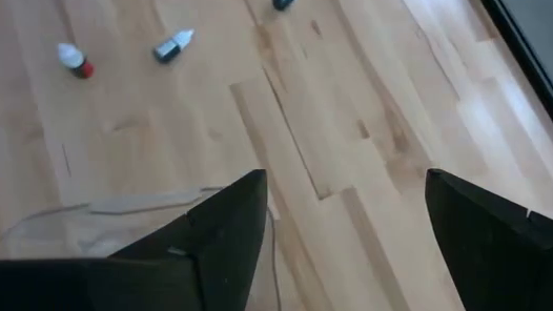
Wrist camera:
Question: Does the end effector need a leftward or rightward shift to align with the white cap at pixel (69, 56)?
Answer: left

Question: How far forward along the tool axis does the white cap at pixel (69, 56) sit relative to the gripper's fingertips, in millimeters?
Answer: 221

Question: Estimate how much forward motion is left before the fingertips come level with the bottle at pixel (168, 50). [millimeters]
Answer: 268

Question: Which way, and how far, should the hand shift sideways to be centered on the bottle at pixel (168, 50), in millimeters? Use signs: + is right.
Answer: -173

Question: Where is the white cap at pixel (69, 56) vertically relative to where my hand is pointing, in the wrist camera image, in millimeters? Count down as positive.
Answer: -9

